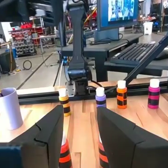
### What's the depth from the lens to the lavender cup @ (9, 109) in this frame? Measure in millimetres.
460 mm

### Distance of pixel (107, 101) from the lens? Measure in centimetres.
62 cm

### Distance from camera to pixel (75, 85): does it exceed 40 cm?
yes

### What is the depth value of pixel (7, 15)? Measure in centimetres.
26 cm

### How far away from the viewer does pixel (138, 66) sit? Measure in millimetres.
601 mm

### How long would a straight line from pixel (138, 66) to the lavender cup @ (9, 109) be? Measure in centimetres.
49 cm

